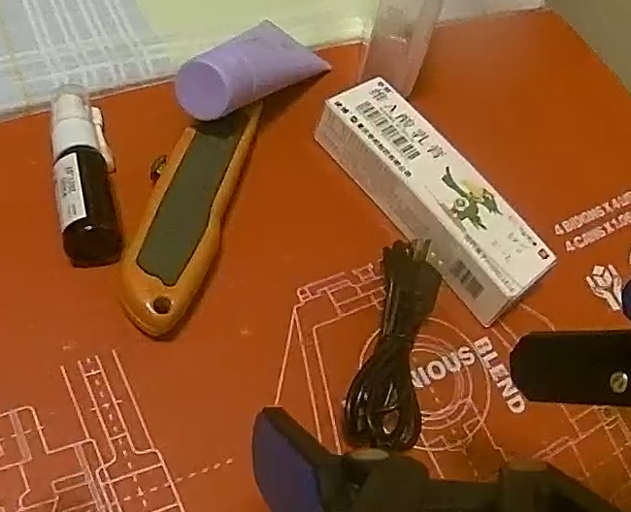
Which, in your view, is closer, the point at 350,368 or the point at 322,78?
the point at 350,368

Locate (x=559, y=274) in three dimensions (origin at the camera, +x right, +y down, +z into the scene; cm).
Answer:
(12.5, 1.0, 35.1)

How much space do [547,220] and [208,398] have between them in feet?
0.674

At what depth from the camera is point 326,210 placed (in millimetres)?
333

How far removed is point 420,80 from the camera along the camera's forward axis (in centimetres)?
40.1

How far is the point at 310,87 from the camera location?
0.375 m

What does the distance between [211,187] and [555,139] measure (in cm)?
22.0

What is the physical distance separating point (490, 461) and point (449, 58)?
239 mm

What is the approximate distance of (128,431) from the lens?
0.252 m

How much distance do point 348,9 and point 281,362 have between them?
0.762ft

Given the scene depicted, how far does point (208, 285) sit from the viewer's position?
0.968ft

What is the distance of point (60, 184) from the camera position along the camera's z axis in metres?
0.279

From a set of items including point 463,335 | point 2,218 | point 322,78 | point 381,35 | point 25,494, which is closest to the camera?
point 25,494

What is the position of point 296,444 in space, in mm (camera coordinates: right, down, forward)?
(-2, 32, 120)

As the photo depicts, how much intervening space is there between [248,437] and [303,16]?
0.249 metres

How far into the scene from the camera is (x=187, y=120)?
0.340m

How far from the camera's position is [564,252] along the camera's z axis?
1.183 ft

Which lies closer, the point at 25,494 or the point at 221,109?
the point at 25,494

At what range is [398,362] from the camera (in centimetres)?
28.8

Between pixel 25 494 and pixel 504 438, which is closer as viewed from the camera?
pixel 25 494

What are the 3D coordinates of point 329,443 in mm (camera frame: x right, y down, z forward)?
(7, 71, 272)

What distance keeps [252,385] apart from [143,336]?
0.047 metres

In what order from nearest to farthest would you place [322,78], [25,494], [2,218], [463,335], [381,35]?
[25,494], [2,218], [463,335], [381,35], [322,78]
